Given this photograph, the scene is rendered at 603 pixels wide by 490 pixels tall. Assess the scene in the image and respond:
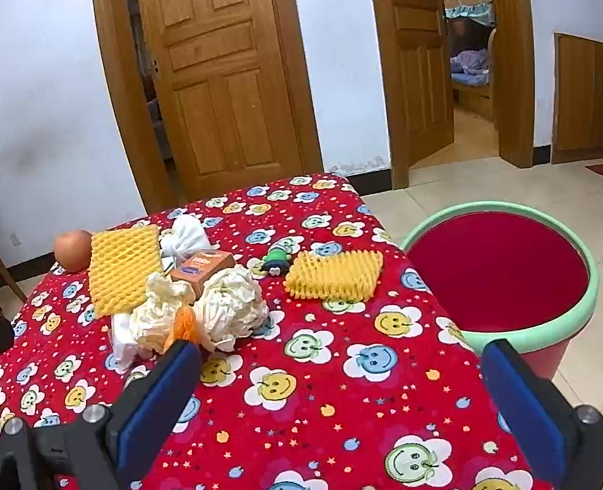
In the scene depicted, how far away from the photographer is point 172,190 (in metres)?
2.088

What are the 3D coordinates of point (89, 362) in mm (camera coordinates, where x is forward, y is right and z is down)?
(278, -215, 115)

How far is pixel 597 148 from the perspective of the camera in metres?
1.687

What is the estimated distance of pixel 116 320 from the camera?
0.275 meters

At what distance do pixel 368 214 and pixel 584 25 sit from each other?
2302 millimetres

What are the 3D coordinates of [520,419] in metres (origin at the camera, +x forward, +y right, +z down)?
(0.069, 0.058, 0.048)

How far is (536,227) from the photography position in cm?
36.3

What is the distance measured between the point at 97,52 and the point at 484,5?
3.494 metres

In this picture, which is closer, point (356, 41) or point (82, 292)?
point (82, 292)

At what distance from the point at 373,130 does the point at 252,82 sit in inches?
27.35

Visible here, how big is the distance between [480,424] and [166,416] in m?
0.175

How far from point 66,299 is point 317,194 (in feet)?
1.323

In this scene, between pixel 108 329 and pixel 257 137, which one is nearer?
pixel 108 329

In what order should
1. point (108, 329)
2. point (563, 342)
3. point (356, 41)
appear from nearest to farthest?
point (563, 342), point (108, 329), point (356, 41)

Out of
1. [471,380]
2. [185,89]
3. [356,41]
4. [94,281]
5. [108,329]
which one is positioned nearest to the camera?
[471,380]

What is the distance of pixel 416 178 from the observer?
6.126 feet

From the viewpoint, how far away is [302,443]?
0.185 metres

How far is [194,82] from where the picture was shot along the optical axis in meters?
1.700

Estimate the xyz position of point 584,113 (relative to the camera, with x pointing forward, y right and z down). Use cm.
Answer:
(155.2, 185.8, -89.8)

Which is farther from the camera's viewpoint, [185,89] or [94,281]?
[185,89]

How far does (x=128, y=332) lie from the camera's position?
0.871 feet

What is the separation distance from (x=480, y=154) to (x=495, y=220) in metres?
2.003

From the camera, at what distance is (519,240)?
39.1 centimetres
